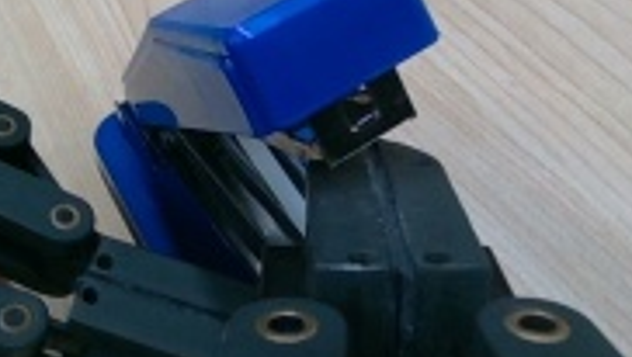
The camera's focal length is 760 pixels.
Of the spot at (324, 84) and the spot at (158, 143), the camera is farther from the spot at (158, 143).
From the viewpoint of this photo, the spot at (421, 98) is twenty-one centimetres away.
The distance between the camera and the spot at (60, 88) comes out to twenty-three centimetres.
